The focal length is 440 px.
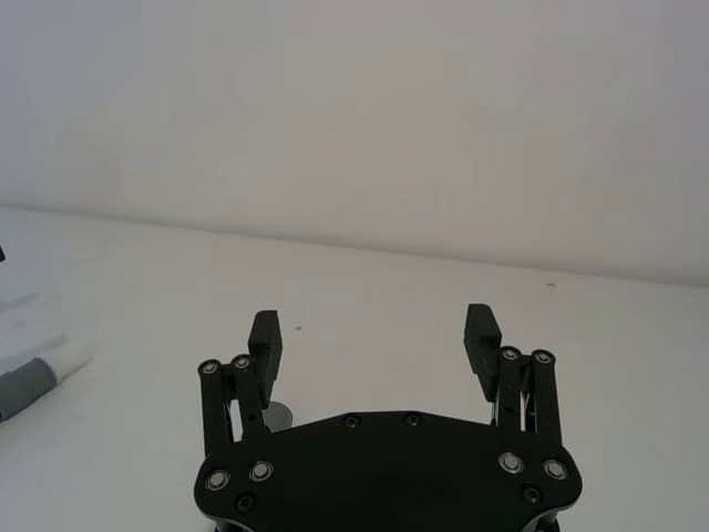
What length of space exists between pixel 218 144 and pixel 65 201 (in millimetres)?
244

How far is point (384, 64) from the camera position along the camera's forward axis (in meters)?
0.40

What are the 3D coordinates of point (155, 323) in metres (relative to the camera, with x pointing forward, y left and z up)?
(0.380, 0.176, -0.050)

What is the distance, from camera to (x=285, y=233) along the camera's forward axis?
1.707 feet

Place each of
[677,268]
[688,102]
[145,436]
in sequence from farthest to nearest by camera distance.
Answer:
[677,268] > [688,102] > [145,436]

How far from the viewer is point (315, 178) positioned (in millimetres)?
475

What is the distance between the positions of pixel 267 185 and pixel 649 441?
41.7 centimetres

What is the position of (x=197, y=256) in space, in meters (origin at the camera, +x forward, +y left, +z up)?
(0.475, 0.173, 0.010)

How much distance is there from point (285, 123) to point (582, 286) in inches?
13.79

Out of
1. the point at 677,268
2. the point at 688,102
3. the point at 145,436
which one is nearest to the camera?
the point at 145,436

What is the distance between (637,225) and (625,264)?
0.05 metres

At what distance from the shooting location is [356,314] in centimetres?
40.0

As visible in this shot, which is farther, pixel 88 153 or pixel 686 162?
pixel 88 153

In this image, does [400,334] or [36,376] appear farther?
[400,334]

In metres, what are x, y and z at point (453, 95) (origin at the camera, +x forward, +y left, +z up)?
(0.399, -0.089, 0.157)

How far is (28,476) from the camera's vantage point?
261 mm

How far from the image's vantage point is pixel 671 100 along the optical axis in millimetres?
368

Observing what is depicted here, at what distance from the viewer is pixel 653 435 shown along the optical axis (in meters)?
0.30

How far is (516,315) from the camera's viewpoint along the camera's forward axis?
407 millimetres

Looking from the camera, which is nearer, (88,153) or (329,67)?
(329,67)

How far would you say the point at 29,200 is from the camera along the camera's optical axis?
0.57 metres

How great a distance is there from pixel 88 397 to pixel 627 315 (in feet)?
1.53

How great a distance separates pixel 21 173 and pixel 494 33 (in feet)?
1.90
